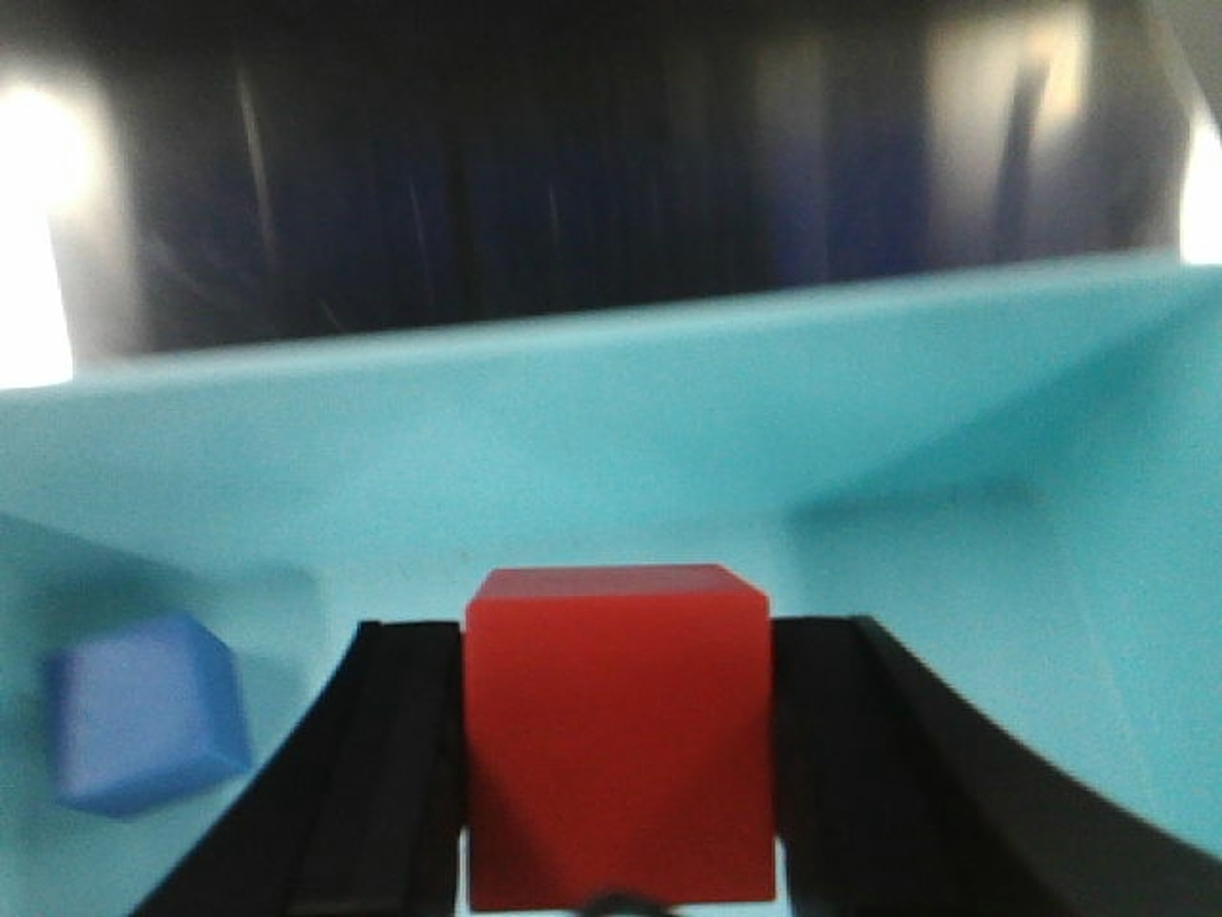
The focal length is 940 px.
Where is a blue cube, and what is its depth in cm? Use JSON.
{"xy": [144, 713], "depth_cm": 23.2}
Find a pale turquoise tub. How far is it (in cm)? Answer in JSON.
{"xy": [573, 440], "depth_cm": 24.2}
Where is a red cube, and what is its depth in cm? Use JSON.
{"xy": [621, 738], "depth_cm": 10.2}
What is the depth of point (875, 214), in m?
0.357
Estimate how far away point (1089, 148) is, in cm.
37.9
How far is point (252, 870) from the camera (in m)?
0.073
